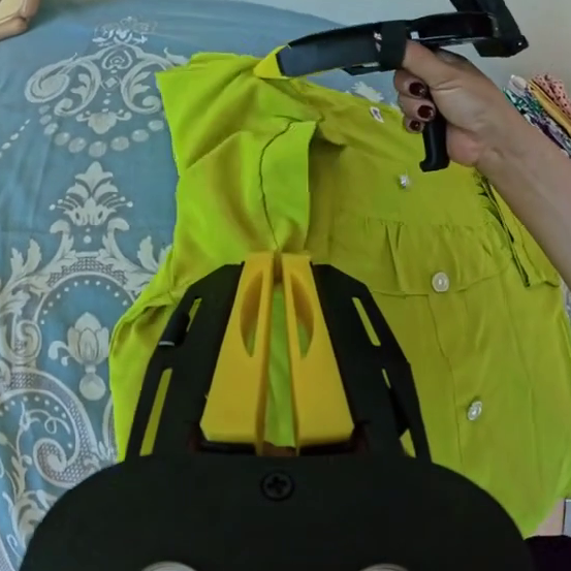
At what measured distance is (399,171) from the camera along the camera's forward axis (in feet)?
1.242

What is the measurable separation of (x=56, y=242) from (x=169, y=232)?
4.41 inches

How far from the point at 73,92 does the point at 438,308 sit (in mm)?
547

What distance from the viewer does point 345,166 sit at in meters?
0.345

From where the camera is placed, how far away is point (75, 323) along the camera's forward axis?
20.2 centimetres

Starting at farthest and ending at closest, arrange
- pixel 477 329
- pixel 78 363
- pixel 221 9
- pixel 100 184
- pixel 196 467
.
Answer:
pixel 221 9, pixel 477 329, pixel 100 184, pixel 78 363, pixel 196 467

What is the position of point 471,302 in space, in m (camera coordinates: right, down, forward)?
(0.242, 0.024, 0.332)

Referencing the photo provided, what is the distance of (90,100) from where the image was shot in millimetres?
274

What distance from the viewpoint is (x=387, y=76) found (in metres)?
0.510

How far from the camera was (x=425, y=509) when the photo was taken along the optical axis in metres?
0.044

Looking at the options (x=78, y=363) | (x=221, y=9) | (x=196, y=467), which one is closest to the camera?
(x=196, y=467)

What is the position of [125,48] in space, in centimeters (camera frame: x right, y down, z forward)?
(-25.8, -37.8, 32.2)

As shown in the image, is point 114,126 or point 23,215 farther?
point 114,126

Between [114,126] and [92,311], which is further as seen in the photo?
[114,126]

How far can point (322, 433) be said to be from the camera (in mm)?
64

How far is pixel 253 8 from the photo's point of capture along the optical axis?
0.465 m

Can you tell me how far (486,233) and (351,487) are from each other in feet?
1.586

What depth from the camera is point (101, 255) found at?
22.8 cm

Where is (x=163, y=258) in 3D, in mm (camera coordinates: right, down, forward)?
(-110, -23, 246)

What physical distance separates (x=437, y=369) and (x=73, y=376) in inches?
13.71

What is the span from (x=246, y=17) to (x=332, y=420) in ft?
2.330

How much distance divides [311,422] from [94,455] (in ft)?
0.694

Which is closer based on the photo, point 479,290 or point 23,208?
point 23,208
